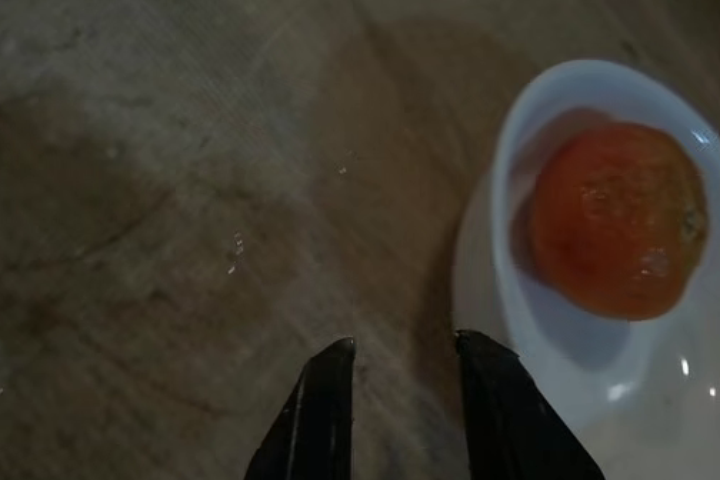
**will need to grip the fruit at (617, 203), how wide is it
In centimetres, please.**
5.2

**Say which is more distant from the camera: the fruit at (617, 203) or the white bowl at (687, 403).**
white bowl

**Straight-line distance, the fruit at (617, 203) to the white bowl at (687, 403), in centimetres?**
9.6

